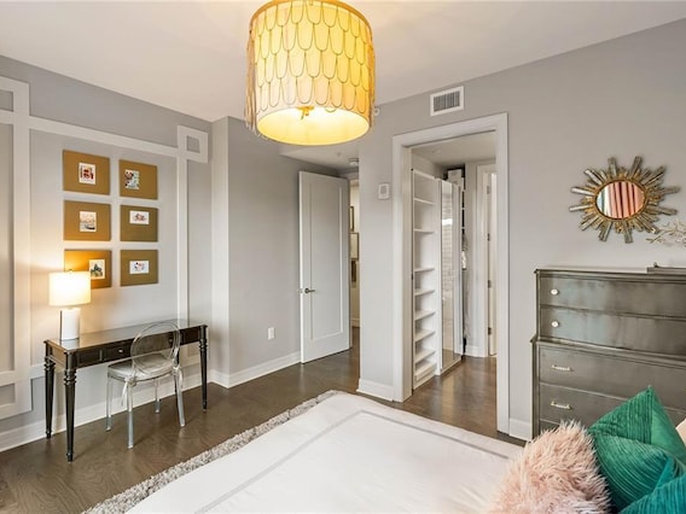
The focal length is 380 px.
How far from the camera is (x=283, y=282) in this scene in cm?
445

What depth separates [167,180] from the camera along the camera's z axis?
3.58m

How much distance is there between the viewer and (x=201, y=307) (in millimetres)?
3873

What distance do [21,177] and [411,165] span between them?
3033 millimetres

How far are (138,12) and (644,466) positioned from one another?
2862 millimetres

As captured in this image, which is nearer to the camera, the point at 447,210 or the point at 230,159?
the point at 230,159

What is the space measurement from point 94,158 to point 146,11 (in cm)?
144

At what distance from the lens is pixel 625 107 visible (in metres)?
2.38

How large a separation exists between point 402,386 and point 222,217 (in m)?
2.37

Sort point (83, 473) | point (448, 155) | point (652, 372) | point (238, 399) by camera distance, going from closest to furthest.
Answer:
point (652, 372) → point (83, 473) → point (238, 399) → point (448, 155)

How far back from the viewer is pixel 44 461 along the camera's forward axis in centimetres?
251

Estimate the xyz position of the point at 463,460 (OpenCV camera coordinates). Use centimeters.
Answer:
(42, 71, 134)

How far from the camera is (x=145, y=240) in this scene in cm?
341

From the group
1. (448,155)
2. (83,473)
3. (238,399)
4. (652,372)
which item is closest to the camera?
(652,372)

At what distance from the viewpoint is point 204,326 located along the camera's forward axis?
3363 mm

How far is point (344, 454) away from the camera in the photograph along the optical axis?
1.38 meters

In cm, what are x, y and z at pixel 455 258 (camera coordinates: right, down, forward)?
(142, 2, 483)

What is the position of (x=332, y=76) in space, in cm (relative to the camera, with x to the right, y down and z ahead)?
(-4, -67, 143)

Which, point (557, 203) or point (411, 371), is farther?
point (411, 371)

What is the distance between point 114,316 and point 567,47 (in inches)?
155

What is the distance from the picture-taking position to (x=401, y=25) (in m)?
2.28

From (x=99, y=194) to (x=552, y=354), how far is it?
11.5ft

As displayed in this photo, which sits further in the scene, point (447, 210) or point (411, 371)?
point (447, 210)
